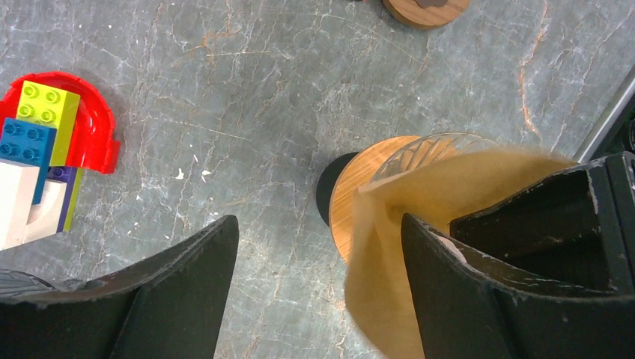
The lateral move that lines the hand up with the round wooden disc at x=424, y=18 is 10.4 centimeters right.
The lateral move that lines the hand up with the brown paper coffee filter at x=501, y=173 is 7.9 centimeters right.
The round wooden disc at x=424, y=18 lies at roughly 31.9 centimeters from the camera.
